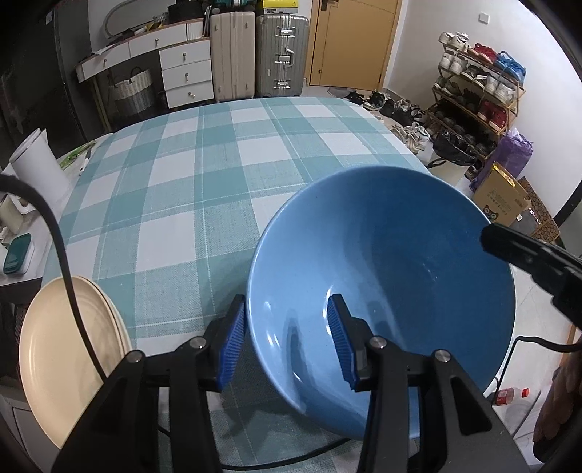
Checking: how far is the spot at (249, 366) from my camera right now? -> 17.4 cm
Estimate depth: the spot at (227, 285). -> 21.6 cm
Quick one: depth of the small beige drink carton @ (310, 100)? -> This image doesn't seem to have a small beige drink carton in it.
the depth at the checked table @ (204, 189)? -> 28.9 cm
